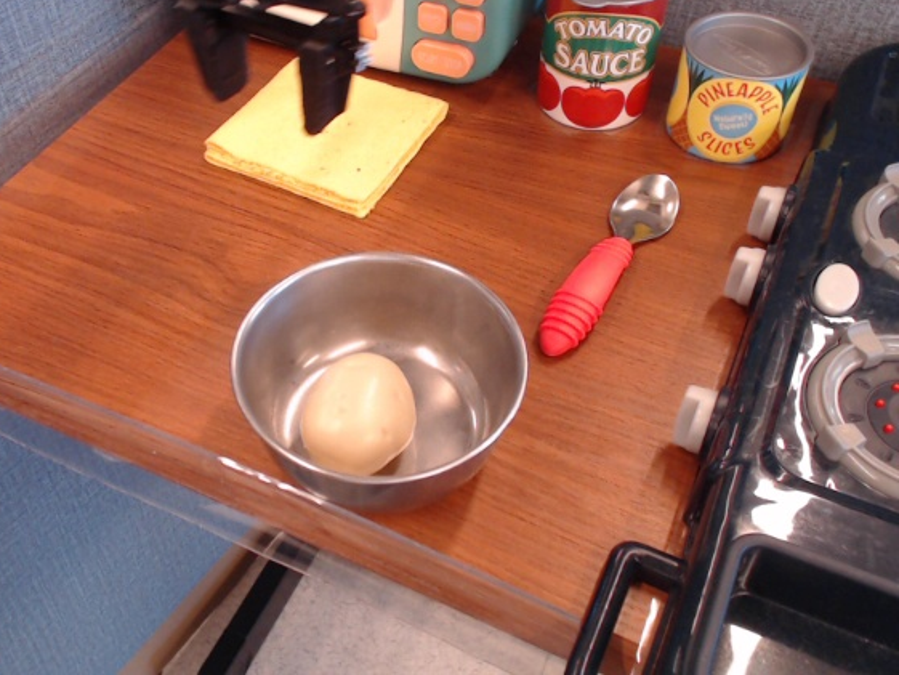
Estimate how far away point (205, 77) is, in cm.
46.2
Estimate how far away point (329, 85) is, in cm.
42.2
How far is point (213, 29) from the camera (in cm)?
44.4
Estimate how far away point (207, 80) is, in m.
0.463
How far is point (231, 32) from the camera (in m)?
0.456
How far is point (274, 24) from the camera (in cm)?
42.8
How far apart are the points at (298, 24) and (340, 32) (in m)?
0.026
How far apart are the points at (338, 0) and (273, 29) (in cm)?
3.9
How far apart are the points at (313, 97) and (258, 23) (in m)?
0.041
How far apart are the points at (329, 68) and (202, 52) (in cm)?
7.2
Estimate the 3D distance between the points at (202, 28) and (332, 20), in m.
0.064
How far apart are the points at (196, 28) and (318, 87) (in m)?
0.067
